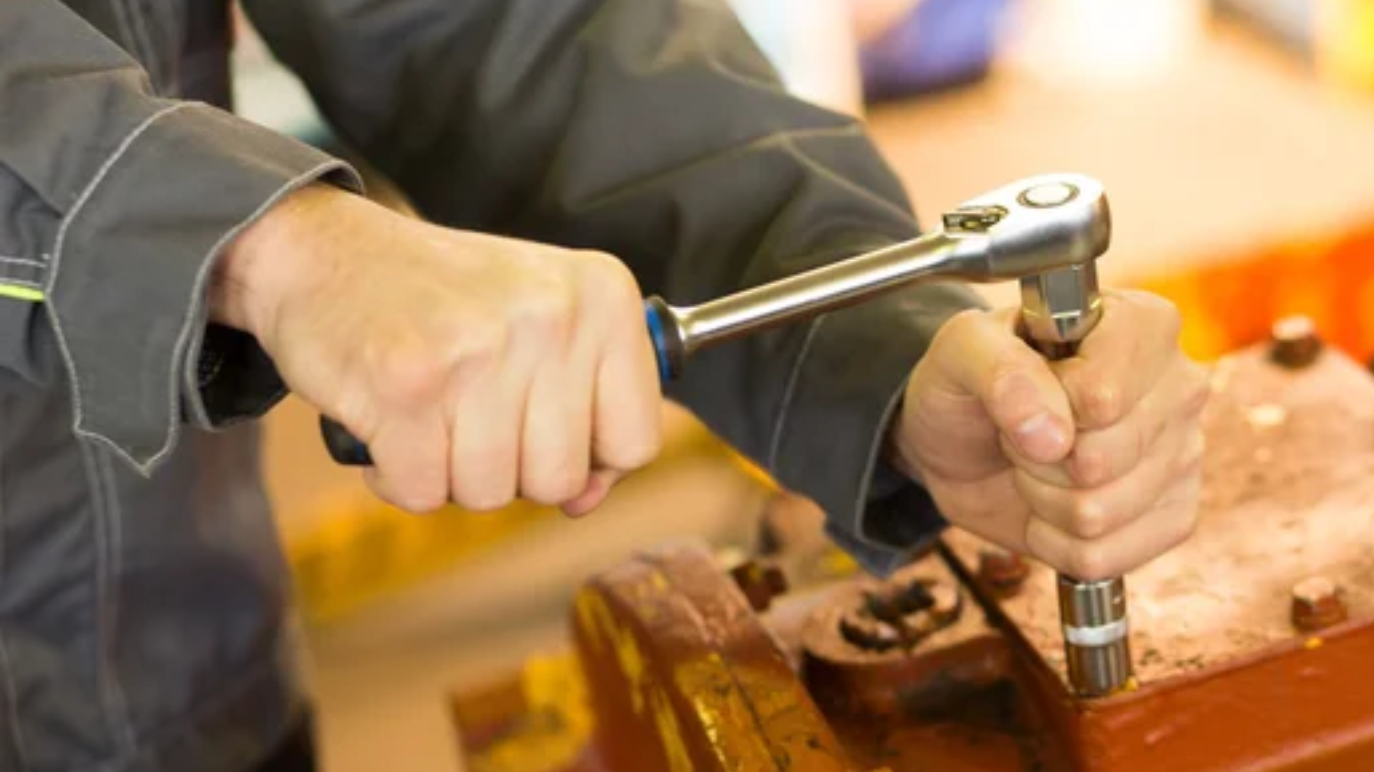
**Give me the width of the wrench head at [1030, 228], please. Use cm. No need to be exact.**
approx. 3 cm

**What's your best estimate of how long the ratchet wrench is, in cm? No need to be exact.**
approx. 23 cm

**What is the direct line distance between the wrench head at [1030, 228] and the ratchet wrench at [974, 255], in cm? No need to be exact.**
approx. 2 cm

